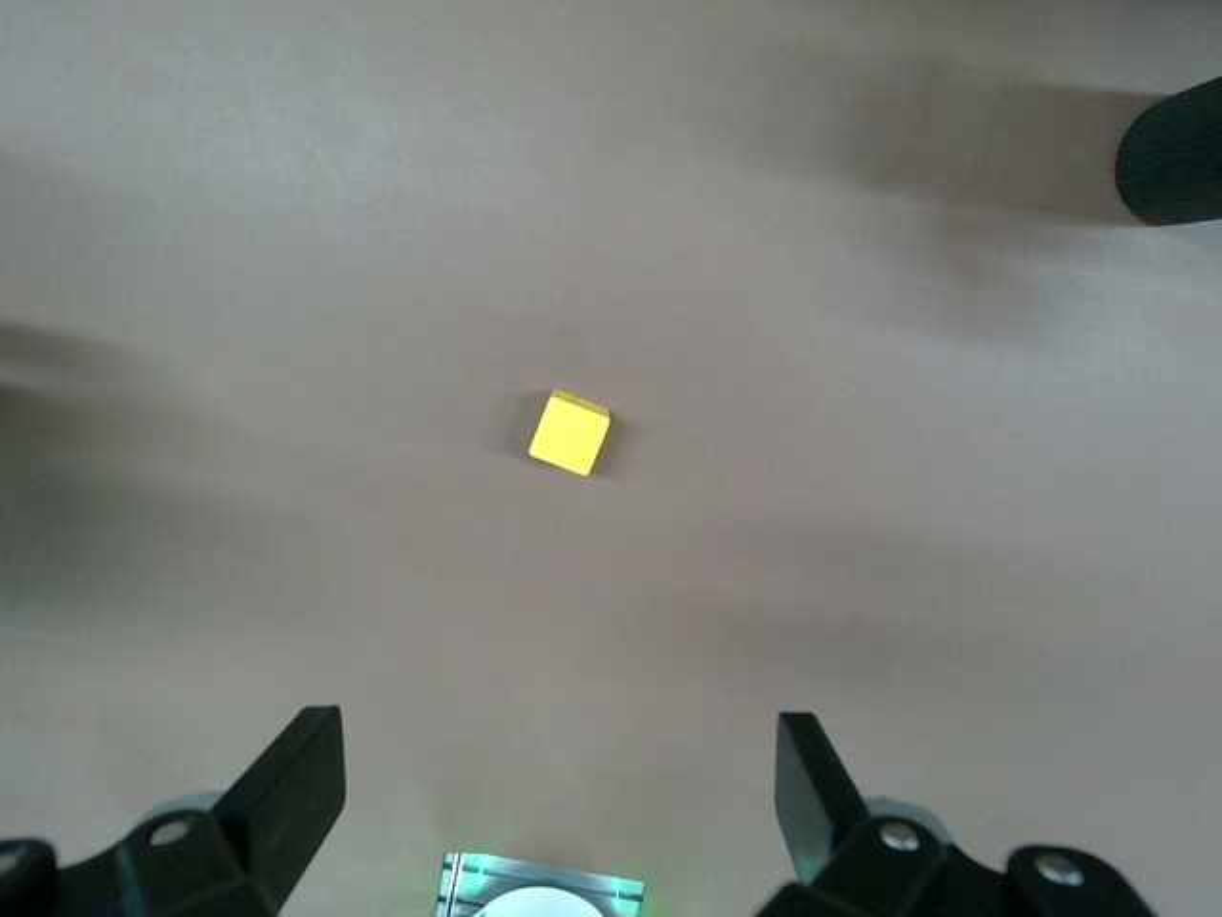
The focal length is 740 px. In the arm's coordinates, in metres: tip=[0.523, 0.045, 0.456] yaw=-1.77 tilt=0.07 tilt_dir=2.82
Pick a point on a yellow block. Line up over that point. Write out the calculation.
Yellow block: pixel (569, 434)
Going straight down, the gripper lands at: (601, 439)
Error right in the image ≈ -0.023 m
Error up in the image ≈ 0.004 m
Image right, in the arm's axes = (cos(yaw), sin(yaw)) = (cos(-1.77), sin(-1.77)) = (-0.198, -0.980)
Image up, in the arm's axes = (-sin(yaw), cos(yaw)) = (0.980, -0.198)
Move = error right × image right + error up × image up = -0.023 × (-0.198, -0.980) + 0.004 × (0.980, -0.198) = (0.008, 0.022) m
Goal = tip + move = (0.523, 0.045) + (0.008, 0.022) = (0.531, 0.067) m
Length of the move = √(0.008² + 0.022²) = 0.023 m
Lined up to begin with (within 0.02 m)? 0.023 ≥ 0.02, so no
